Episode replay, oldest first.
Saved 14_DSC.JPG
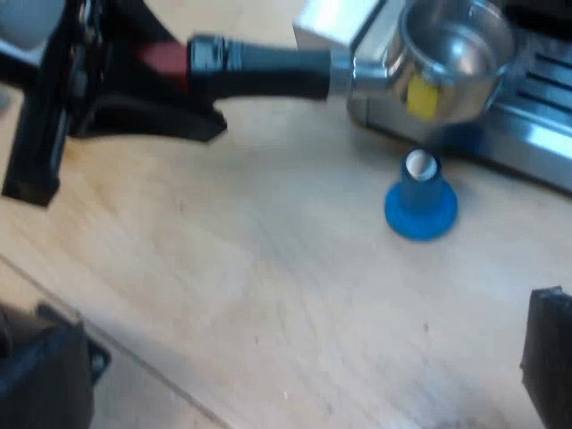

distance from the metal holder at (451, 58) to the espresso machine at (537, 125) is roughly 8.3 cm
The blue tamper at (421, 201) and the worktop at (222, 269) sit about 15.5 cm from each other.
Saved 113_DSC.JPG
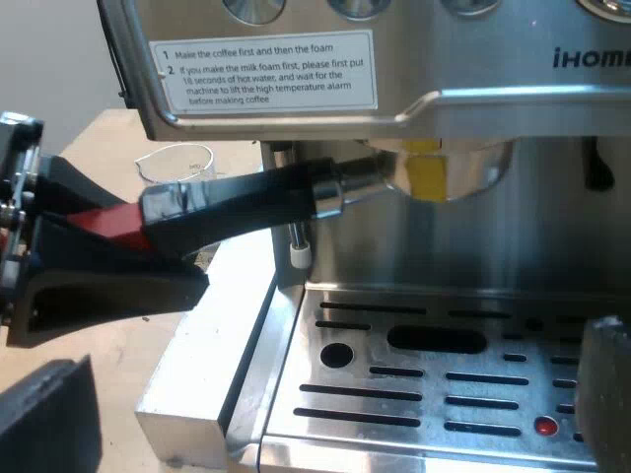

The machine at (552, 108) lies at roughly 18.1 cm from the camera.
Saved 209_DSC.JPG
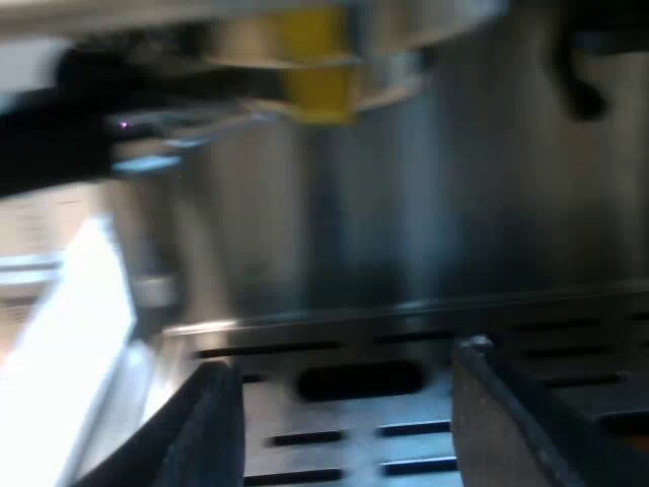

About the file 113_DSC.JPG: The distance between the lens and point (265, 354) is 36.0 cm.
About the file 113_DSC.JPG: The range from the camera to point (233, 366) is 35.8 cm.
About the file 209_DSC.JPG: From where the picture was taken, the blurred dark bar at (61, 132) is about 14.8 cm away.
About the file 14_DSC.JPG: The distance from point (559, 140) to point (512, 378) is 15.0 cm.
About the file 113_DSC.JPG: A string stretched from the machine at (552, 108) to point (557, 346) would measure 19.4 cm.
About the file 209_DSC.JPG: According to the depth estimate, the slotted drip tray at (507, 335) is 26.9 cm from the camera.
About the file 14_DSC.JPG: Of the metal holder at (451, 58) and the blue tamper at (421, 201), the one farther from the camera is the blue tamper.
